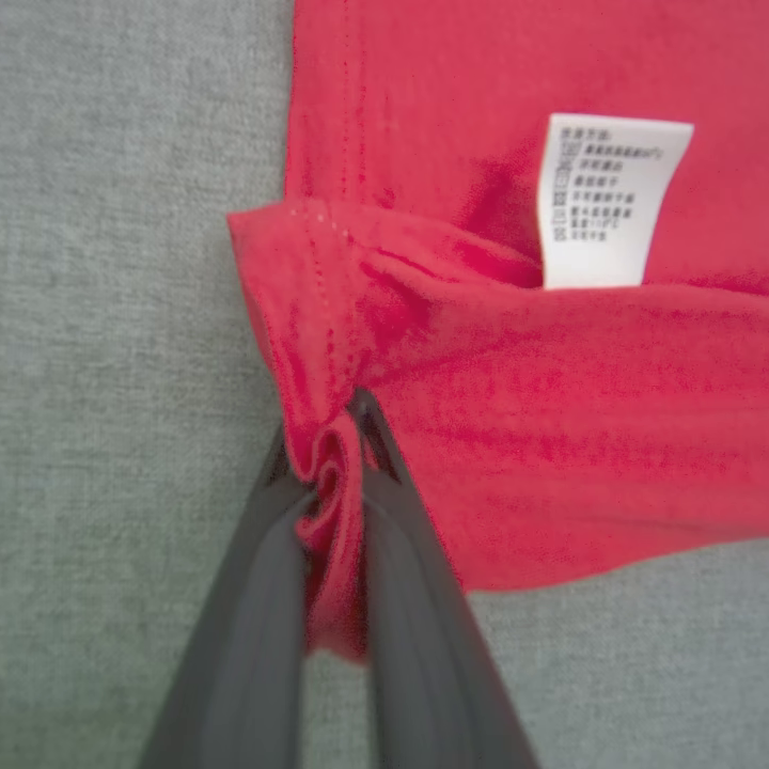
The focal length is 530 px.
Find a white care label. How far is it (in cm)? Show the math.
Position in the image: (607, 199)
Edges: (604, 286), (618, 118)
Size in the image = √((618 − 604)² + (286 − 118)²) = 169 px
Real size ≈ 3.2 cm
Distance = focal length × real size ÷ size in the image = 530 × 3.2 ÷ 169 = 10.0 cm
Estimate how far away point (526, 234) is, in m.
0.115
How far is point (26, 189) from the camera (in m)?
0.100
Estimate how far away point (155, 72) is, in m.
0.108
